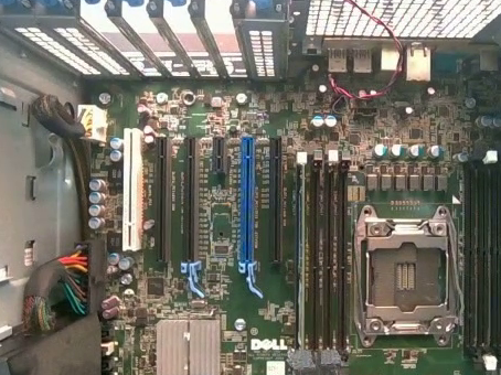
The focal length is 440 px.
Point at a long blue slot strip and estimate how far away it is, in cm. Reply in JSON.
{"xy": [247, 168], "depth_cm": 31.6}
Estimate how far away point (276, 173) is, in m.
0.317
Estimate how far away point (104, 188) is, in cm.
31.7
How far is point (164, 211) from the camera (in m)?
0.313
